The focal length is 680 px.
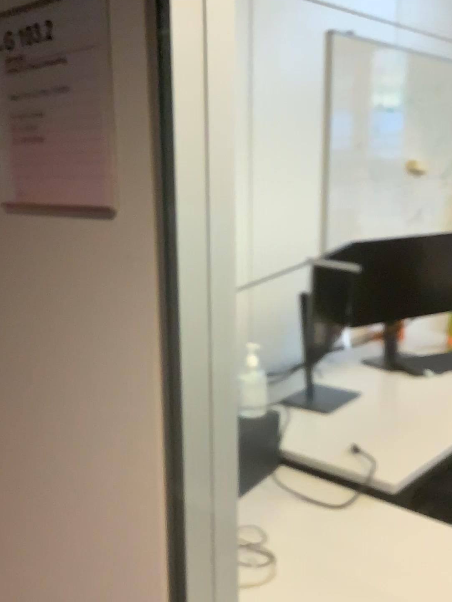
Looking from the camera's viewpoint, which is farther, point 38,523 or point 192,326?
point 38,523

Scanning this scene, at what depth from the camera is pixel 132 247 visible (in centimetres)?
68

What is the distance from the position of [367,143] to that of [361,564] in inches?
50.6

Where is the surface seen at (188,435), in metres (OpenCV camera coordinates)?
(-0.04, 0.14, 0.71)

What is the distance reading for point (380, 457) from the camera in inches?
72.8

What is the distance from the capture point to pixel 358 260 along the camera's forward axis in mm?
2295

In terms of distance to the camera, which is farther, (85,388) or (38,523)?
(38,523)

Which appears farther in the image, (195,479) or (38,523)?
(38,523)

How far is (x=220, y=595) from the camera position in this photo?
0.76 m

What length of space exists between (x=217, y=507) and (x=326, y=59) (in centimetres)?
184

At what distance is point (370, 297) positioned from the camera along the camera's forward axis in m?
2.27

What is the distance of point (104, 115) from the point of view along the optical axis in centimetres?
68

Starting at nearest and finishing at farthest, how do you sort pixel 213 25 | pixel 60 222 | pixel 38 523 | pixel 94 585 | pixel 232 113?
pixel 213 25 < pixel 232 113 < pixel 60 222 < pixel 94 585 < pixel 38 523

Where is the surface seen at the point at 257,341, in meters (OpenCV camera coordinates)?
(0.11, 0.15, 2.46)

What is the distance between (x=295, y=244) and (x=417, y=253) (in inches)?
19.3

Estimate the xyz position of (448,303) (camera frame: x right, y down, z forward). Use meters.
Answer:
(0.67, 0.01, 2.07)

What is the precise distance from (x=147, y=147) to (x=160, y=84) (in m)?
0.06

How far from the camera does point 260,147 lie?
2414 mm

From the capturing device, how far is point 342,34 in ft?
7.17

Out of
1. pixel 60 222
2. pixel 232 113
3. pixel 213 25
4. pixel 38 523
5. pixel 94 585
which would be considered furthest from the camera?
pixel 38 523

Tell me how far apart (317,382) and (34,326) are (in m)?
1.78

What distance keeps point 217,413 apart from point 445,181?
1.53m

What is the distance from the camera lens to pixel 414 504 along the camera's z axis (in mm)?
2021
